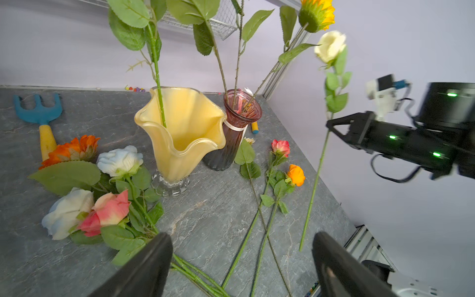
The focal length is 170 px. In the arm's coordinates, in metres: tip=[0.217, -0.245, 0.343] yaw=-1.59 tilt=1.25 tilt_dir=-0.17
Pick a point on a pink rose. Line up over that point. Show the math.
Pink rose: at (109, 211)
Spot straight below the gripper: (165, 289)
Error right in the picture ~ -0.131 m
Error up in the picture ~ 0.095 m
Picture right, in the arm's axes = (cos(yaw), sin(yaw)) = (cos(-1.59), sin(-1.59)) = (-0.019, -1.000)
Picture up, in the arm's axes = (-sin(yaw), cos(yaw)) = (1.000, -0.019)
Move = error right * picture right + error up * picture up = -0.131 * (-0.019, -1.000) + 0.095 * (1.000, -0.019) = (0.097, 0.129) m
Goal = tip + move = (0.217, -0.245) + (0.097, 0.129) = (0.314, -0.116) m
Length of the move = sqrt(0.097**2 + 0.129**2) = 0.161 m
Lined up before the move (within 0.02 m)? 0.161 >= 0.02, so no
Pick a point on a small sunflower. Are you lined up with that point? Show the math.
Small sunflower: at (315, 15)
Spot straight below the gripper: (165, 289)
Error right in the picture ~ 0.134 m
Error up in the picture ~ 0.392 m
Picture right, in the arm's axes = (cos(yaw), sin(yaw)) = (cos(-1.59), sin(-1.59)) = (-0.019, -1.000)
Picture up, in the arm's axes = (-sin(yaw), cos(yaw)) = (1.000, -0.019)
Move = error right * picture right + error up * picture up = 0.134 * (-0.019, -1.000) + 0.392 * (1.000, -0.019) = (0.389, -0.141) m
Goal = tip + move = (0.217, -0.245) + (0.389, -0.141) = (0.606, -0.386) m
Length of the move = sqrt(0.389**2 + (-0.141)**2) = 0.414 m
Lined up (within 0.02 m)? 0.414 >= 0.02, so no
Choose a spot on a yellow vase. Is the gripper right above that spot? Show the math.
Yellow vase: at (187, 150)
Spot straight below the gripper: (165, 289)
Error right in the picture ~ -0.037 m (measured in the arm's xy plane; from this camera angle, the point appears right of the landing spot)
Error up in the picture ~ 0.130 m
Picture right, in the arm's axes = (cos(yaw), sin(yaw)) = (cos(-1.59), sin(-1.59)) = (-0.019, -1.000)
Picture up, in the arm's axes = (-sin(yaw), cos(yaw)) = (1.000, -0.019)
Move = error right * picture right + error up * picture up = -0.037 * (-0.019, -1.000) + 0.130 * (1.000, -0.019) = (0.131, 0.035) m
Goal = tip + move = (0.217, -0.245) + (0.131, 0.035) = (0.348, -0.210) m
Length of the move = sqrt(0.131**2 + 0.035**2) = 0.136 m
Lined up (within 0.02 m)? 0.136 >= 0.02, so no
